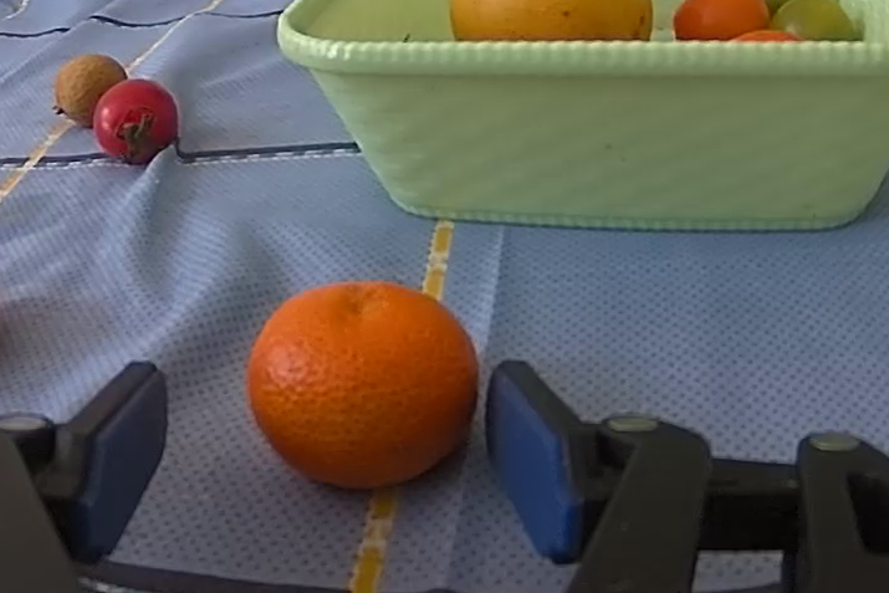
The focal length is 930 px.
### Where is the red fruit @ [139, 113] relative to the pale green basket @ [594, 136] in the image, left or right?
Left.

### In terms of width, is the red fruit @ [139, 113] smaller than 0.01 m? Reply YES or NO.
NO.

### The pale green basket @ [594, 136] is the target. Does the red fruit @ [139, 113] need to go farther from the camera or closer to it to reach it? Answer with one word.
Closer.

